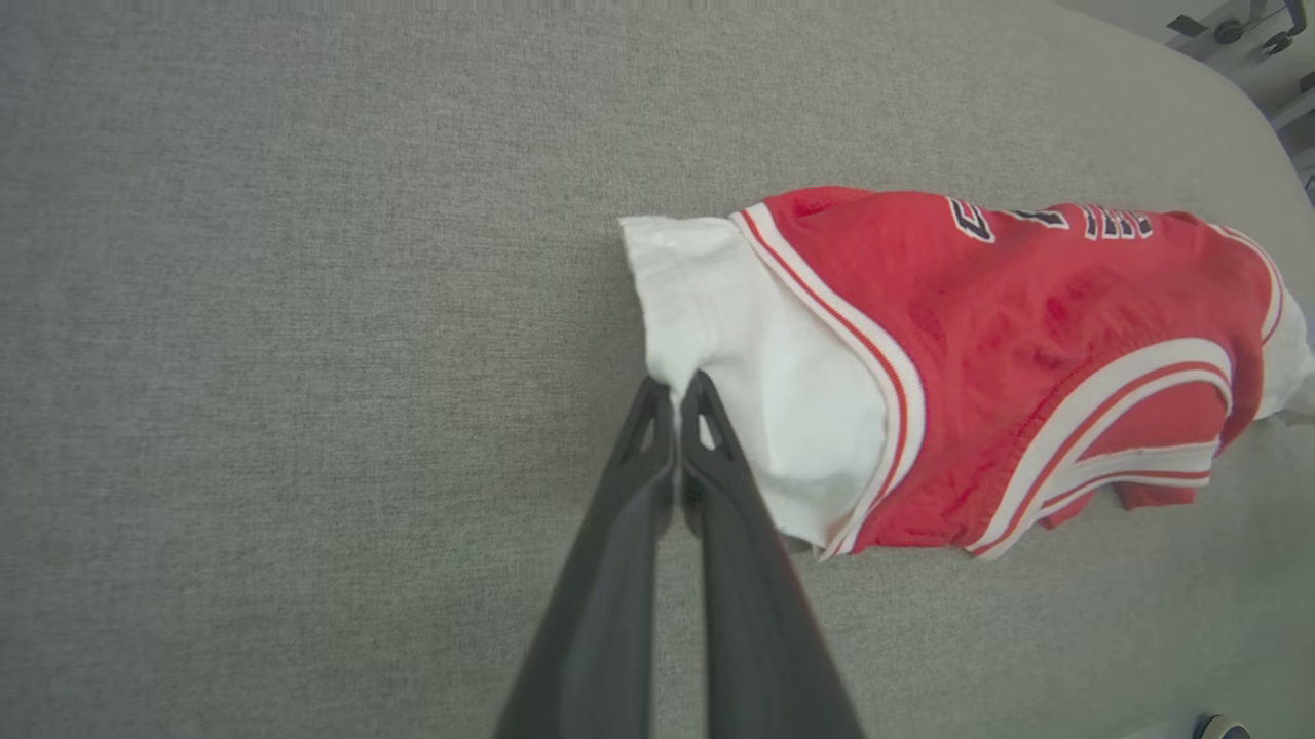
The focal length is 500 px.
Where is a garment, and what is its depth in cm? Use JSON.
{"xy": [974, 360], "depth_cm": 17.6}
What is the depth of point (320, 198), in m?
0.167
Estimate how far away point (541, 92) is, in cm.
20.0
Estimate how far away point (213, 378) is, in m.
0.148
